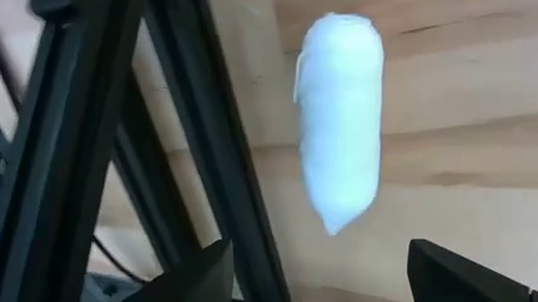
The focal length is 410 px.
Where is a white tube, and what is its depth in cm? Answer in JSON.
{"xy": [338, 120], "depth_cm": 14.2}
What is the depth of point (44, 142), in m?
0.109
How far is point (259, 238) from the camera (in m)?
0.206
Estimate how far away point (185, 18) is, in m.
0.155
